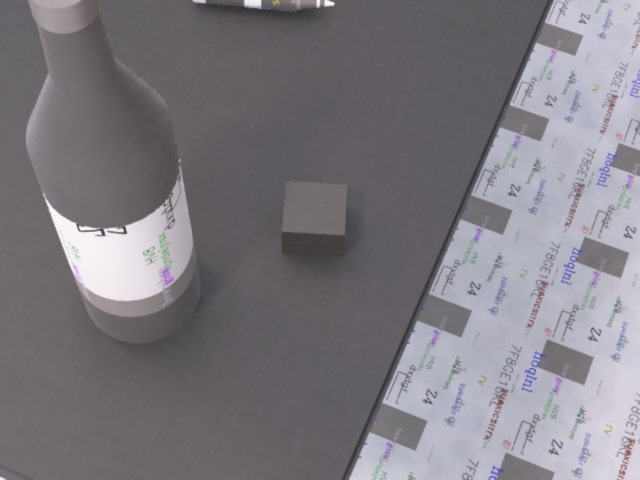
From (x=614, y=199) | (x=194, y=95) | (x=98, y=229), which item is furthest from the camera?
(x=614, y=199)

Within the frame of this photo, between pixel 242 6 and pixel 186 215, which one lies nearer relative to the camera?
pixel 186 215

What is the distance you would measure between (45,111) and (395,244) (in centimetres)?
29.3

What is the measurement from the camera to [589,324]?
1.57m

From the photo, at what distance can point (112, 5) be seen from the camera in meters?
0.89

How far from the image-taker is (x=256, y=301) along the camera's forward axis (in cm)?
76.7

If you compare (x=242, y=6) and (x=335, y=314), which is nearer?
(x=335, y=314)

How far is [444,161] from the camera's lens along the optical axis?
0.82m

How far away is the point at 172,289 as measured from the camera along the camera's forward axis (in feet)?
2.32

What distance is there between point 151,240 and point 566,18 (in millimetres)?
1315

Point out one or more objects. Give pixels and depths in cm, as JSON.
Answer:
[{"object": "bottle", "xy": [111, 179], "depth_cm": 58.5}]

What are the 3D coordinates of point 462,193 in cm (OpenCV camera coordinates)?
(9.9, -3.2, 80.9)

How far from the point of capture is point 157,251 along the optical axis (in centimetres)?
66.0

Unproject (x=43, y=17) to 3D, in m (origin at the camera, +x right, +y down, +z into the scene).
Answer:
(-0.120, -0.096, 0.507)

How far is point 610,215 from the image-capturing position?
5.419 ft

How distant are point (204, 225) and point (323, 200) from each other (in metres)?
0.09

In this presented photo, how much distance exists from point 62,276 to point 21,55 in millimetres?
189

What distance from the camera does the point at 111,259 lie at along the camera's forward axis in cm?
65.1
